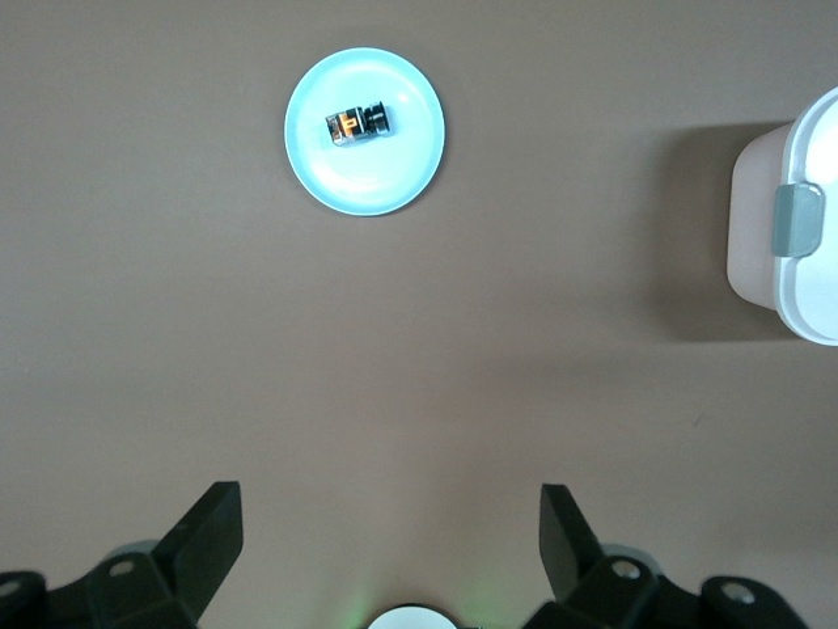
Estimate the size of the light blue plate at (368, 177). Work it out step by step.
Actual size ~ 18.6 cm
Edge pixels: (364, 49), (364, 215)
Apparent size = 215 - 49 = 166 px
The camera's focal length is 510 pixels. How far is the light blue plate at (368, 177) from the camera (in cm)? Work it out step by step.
Distance = focal length * actual size / apparent size = 510 * 18.6 / 166 = 57.1 cm
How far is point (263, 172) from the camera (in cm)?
61.1
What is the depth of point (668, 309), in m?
0.626
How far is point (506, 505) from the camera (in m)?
0.678
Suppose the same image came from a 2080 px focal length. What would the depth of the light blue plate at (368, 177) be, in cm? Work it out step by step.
Distance = focal length * actual size / apparent size = 2080 * 18.6 / 166 = 233.1 cm
